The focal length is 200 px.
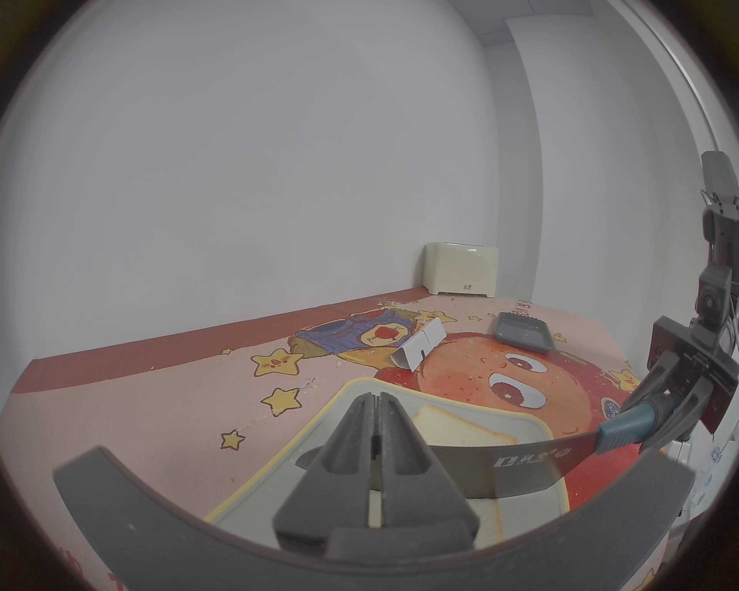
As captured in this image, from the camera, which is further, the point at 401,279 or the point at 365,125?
the point at 401,279

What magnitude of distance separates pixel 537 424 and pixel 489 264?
0.54m

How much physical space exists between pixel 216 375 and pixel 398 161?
0.63 m

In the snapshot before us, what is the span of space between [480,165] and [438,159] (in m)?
0.48

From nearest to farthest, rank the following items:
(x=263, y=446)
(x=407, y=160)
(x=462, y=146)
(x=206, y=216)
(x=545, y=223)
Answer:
(x=263, y=446) → (x=206, y=216) → (x=407, y=160) → (x=462, y=146) → (x=545, y=223)

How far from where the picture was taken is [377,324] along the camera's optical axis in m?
0.35

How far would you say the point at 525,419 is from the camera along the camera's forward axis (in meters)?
0.14

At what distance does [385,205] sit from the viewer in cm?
51.2

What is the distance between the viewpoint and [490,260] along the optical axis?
57.3 cm

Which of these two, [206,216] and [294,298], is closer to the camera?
[206,216]

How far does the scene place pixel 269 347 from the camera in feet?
0.84

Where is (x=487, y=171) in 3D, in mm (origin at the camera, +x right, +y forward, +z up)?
(679, 957, 726)

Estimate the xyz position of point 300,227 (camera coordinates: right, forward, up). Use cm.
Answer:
(-13.8, 37.4, 13.5)

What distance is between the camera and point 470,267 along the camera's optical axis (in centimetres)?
57.4

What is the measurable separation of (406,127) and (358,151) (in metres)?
0.24

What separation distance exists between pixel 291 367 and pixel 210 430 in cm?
11.2

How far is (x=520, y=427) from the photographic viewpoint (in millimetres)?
130

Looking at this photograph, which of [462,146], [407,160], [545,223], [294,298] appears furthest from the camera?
[545,223]

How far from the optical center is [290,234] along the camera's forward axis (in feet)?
1.19

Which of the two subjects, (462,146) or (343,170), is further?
(462,146)

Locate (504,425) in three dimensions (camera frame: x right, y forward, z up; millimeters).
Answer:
(116, 136, -113)

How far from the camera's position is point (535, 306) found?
1.718ft

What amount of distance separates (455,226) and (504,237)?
72.8 centimetres
